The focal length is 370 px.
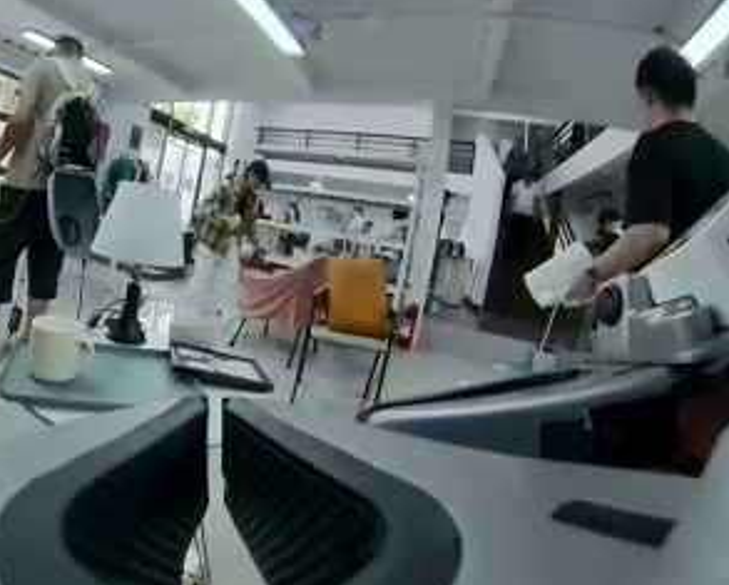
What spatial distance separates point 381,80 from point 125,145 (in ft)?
11.803

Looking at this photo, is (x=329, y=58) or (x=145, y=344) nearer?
(x=145, y=344)

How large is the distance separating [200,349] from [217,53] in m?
4.129

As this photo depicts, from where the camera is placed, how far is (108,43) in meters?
2.751

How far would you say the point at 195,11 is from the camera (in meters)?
2.611

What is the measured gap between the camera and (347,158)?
407.0 cm

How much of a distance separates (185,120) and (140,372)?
496.0cm

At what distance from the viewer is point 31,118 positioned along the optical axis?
106.6 centimetres

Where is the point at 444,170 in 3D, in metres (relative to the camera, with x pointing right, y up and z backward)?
(0.881, 1.241, -4.013)

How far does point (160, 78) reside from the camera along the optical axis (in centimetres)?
373.1

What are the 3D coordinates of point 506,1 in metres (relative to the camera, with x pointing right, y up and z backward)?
(1.126, 1.857, -2.207)

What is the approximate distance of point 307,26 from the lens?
2856 millimetres

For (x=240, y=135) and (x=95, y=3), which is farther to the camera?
(x=240, y=135)

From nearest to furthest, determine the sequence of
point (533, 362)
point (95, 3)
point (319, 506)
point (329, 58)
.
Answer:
point (319, 506) → point (95, 3) → point (329, 58) → point (533, 362)

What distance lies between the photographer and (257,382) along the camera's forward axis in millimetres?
737

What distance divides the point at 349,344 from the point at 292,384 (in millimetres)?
568

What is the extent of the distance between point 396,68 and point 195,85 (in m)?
2.663

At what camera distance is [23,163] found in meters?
1.117

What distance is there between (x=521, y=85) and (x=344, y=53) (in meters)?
1.991

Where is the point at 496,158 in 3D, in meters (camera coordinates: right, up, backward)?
(2.179, 2.018, -6.006)

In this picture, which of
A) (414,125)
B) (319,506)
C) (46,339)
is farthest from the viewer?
(414,125)

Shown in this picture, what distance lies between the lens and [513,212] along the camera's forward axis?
615.1 centimetres
